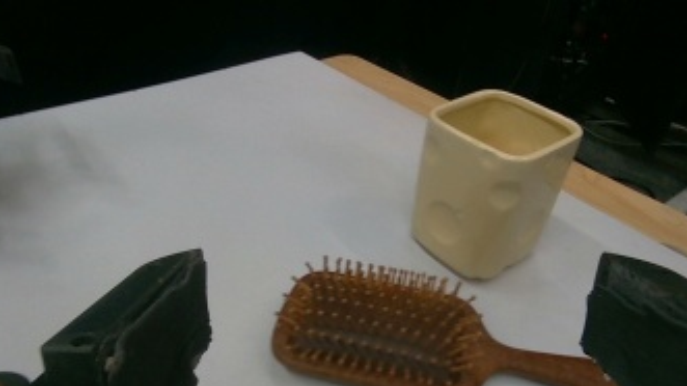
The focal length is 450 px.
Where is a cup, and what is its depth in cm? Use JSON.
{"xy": [488, 154], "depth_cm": 26.8}
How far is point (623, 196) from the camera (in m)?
0.465
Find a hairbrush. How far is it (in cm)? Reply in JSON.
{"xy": [378, 331], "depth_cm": 27.0}
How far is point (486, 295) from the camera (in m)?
0.328
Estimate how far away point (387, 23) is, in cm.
148.6
